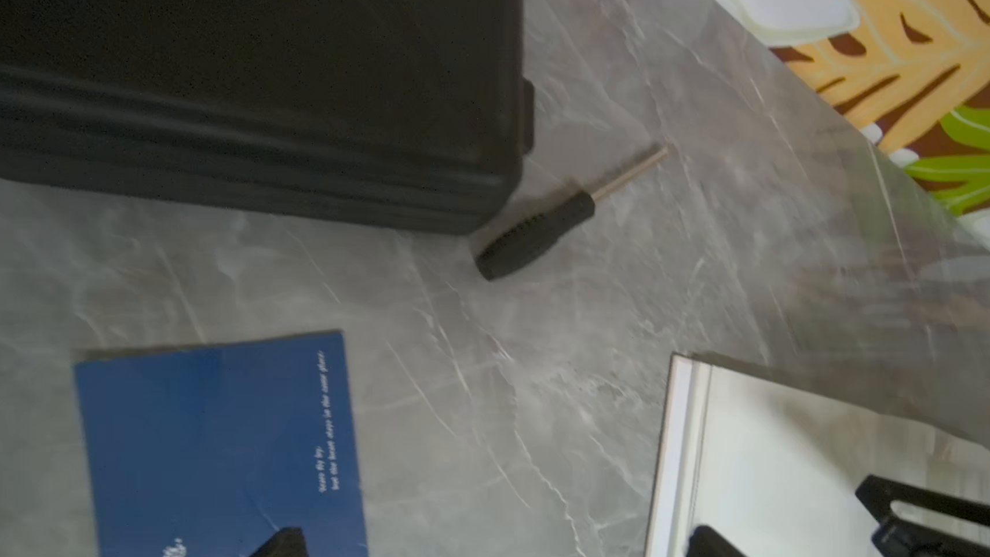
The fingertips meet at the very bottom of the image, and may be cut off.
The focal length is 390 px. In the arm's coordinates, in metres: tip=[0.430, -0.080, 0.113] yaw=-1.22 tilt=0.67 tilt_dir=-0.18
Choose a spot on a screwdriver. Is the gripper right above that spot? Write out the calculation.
Screwdriver: pixel (528, 240)
Where the gripper would land: (415, 463)
Error right in the picture ≈ 0.052 m
Error up in the picture ≈ 0.104 m
Picture right, in the arm's axes = (cos(yaw), sin(yaw)) = (cos(-1.22), sin(-1.22)) = (0.344, -0.939)
Picture up, in the arm's axes = (-sin(yaw), cos(yaw)) = (0.939, 0.344)
Move = error right * picture right + error up * picture up = 0.052 * (0.344, -0.939) + 0.104 * (0.939, 0.344) = (0.116, -0.013) m
Target = tip + move = (0.430, -0.080) + (0.116, -0.013) = (0.546, -0.093) m
Distance to move = sqrt(0.116^2 + (-0.013)^2) = 0.117 m
Lined up (within 0.02 m)? 0.117 >= 0.02, so no
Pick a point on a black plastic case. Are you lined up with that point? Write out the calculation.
Black plastic case: pixel (319, 102)
Where the gripper would land: (415, 463)
Error right in the picture ≈ -0.044 m
Error up in the picture ≈ 0.119 m
Picture right, in the arm's axes = (cos(yaw), sin(yaw)) = (cos(-1.22), sin(-1.22)) = (0.344, -0.939)
Picture up, in the arm's axes = (-sin(yaw), cos(yaw)) = (0.939, 0.344)
Move = error right * picture right + error up * picture up = -0.044 * (0.344, -0.939) + 0.119 * (0.939, 0.344) = (0.097, 0.082) m
Target = tip + move = (0.430, -0.080) + (0.097, 0.082) = (0.527, 0.002) m
Distance to move = sqrt(0.097^2 + 0.082^2) = 0.127 m
Lined up (within 0.02 m)? 0.127 >= 0.02, so no
